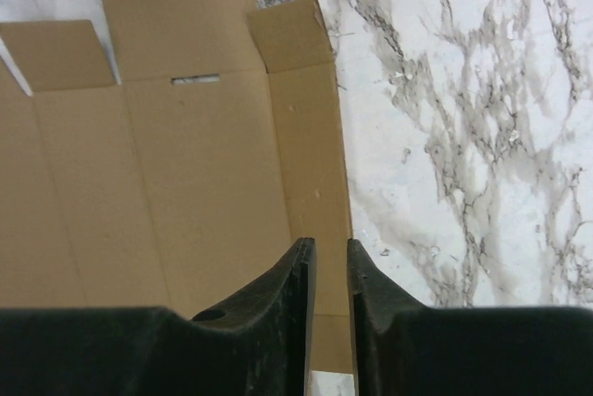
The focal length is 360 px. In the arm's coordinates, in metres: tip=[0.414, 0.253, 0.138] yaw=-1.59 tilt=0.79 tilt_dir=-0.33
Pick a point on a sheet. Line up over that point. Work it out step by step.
Sheet: pixel (173, 165)
Spot straight below the gripper: (290, 208)
Error right in the image ≈ -0.076 m
Error up in the image ≈ 0.032 m
Image right, in the arm's axes = (cos(yaw), sin(yaw)) = (cos(-1.59), sin(-1.59)) = (-0.019, -1.000)
Image up, in the arm's axes = (-sin(yaw), cos(yaw)) = (1.000, -0.019)
Move = error right · image right + error up · image up = -0.076 · (-0.019, -1.000) + 0.032 · (1.000, -0.019) = (0.033, 0.075) m
New position = tip + move = (0.414, 0.253) + (0.033, 0.075) = (0.447, 0.328) m
Length of the move = √(0.033² + 0.075²) = 0.082 m
Already lined up (within 0.02 m)? 0.082 ≥ 0.02, so no
